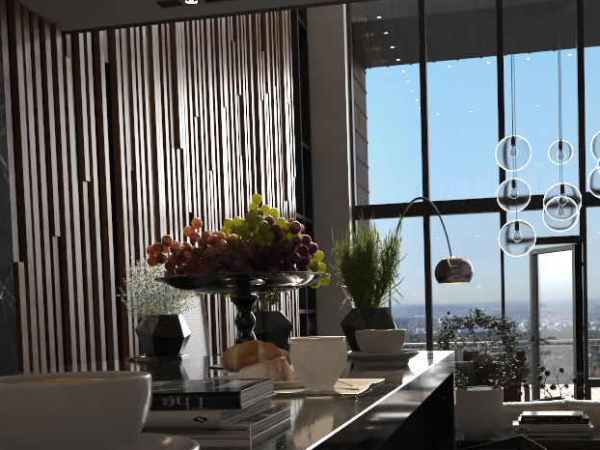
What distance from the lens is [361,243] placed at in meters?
2.04

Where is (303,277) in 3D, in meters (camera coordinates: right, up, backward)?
(0.01, -0.11, -1.69)

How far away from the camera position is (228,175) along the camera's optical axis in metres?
6.50

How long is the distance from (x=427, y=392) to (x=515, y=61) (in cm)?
881

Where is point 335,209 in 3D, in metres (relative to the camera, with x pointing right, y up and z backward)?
(0.41, 0.17, -9.82)

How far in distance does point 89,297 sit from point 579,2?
23.7 feet

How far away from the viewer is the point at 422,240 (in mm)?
9802

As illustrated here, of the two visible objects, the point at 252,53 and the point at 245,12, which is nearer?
the point at 245,12

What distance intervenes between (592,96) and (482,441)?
22.6ft

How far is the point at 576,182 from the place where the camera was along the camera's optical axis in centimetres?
945

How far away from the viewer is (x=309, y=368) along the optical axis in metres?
1.07

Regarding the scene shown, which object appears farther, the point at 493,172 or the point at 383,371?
the point at 493,172

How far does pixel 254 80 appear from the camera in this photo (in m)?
7.34

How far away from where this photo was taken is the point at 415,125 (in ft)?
32.7

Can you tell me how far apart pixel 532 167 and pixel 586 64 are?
122 cm

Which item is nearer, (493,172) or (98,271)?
(98,271)

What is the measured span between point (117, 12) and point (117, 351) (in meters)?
1.66

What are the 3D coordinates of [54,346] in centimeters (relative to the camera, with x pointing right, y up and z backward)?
(-113, -56, -388)

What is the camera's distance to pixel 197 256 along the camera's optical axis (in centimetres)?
170

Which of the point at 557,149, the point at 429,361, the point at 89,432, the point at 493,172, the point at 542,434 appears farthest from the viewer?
the point at 493,172

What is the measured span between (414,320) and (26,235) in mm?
6586

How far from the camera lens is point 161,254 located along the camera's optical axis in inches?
67.9

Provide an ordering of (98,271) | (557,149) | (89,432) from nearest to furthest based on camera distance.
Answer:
(89,432)
(98,271)
(557,149)
